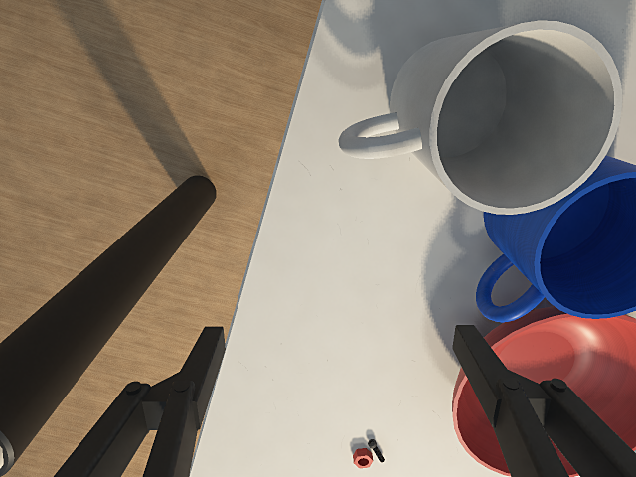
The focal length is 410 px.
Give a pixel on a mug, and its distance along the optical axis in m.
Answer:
(502,114), 0.265 m

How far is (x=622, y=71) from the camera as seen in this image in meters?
0.258

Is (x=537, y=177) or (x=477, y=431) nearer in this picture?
(x=537, y=177)

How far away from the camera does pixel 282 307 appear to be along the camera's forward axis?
1.077 ft

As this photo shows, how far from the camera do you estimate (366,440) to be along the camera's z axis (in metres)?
0.385

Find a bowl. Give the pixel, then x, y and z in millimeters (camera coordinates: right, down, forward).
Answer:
(563, 356), at (203, 97, 340)

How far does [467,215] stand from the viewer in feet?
0.973

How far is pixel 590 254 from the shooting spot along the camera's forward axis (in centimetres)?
28.7

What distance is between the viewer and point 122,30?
3.073 ft

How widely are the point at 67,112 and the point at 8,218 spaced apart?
35.6 cm

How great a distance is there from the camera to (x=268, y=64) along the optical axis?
3.158ft

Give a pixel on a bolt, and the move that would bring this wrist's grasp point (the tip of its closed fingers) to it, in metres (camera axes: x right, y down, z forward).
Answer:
(374,446), offset (0.043, 0.151, 0.211)

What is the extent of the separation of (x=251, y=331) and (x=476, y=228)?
19.3cm

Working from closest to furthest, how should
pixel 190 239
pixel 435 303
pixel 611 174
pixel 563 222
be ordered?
pixel 611 174 < pixel 563 222 < pixel 435 303 < pixel 190 239

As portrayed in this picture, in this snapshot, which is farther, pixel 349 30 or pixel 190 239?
pixel 190 239

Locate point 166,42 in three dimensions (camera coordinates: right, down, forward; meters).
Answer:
(-0.348, -0.450, 0.946)

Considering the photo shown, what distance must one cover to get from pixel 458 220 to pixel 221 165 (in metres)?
0.855

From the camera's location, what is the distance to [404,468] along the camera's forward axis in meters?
0.400

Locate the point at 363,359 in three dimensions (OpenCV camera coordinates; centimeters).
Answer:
(3.8, 10.2, 34.8)

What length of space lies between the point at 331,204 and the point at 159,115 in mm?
865
